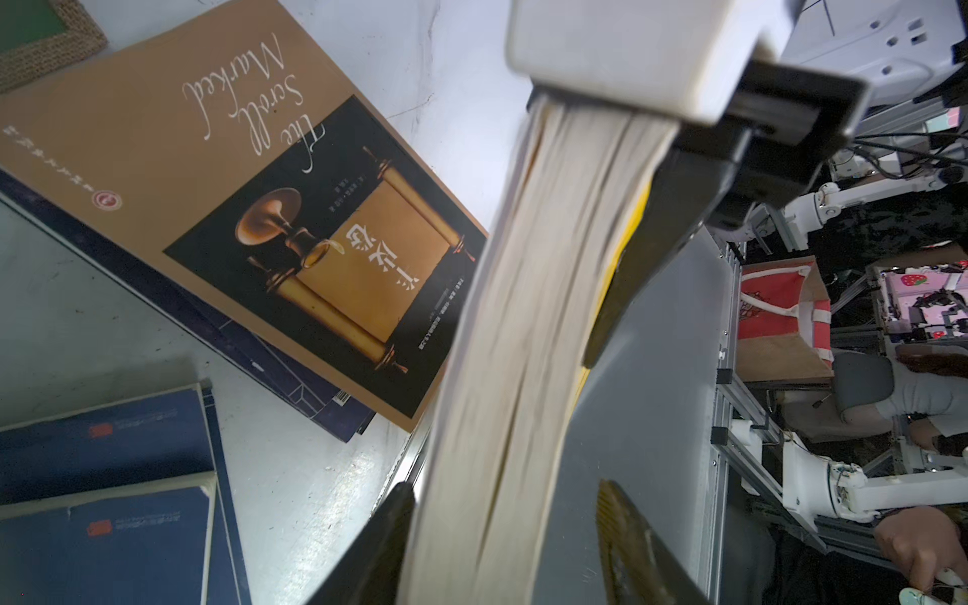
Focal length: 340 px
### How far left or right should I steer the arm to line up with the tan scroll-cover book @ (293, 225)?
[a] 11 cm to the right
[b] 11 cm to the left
[b] 11 cm to the left

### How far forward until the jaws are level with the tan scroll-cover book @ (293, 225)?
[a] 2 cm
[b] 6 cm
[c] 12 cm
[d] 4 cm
[c] 12 cm

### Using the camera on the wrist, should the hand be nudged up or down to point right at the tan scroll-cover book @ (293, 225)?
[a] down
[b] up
[b] up

